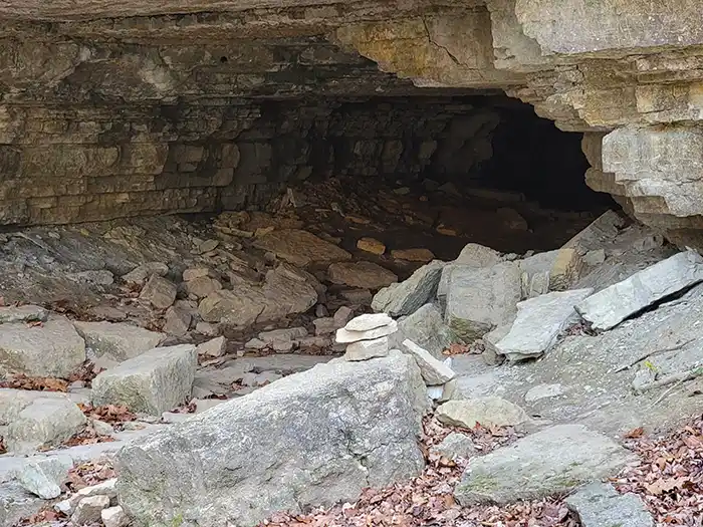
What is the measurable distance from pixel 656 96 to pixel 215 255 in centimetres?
890

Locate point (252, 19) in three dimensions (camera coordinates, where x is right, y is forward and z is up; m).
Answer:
(-1.07, 10.17, 2.65)

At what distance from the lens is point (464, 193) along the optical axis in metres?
20.5

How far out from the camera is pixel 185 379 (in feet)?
32.9

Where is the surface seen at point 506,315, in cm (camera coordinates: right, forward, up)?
(166, 1002, -56)

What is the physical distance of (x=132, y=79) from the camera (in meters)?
12.8

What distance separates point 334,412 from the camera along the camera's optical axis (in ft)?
20.2

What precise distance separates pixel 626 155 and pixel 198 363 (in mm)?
5957

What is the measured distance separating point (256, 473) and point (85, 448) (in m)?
3.01

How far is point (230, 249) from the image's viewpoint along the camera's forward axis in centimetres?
1580

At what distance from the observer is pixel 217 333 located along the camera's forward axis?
1329 cm

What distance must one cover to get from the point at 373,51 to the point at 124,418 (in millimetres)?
4672

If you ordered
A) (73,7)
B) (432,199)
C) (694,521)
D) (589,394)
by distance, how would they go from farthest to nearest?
(432,199) > (73,7) > (589,394) > (694,521)

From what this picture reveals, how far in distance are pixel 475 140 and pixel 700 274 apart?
13.5m

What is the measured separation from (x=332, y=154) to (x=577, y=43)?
38.7 feet

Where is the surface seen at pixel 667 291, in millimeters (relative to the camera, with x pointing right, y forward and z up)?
(2862, 8492, -255)

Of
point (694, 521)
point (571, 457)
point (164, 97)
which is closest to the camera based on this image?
point (694, 521)

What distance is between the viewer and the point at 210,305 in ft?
45.1

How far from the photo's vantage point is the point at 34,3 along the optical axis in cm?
927

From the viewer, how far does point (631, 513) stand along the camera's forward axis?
489 cm

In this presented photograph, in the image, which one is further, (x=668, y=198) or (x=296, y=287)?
(x=296, y=287)

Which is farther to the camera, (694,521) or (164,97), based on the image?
(164,97)

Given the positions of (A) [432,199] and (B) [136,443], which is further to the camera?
(A) [432,199]
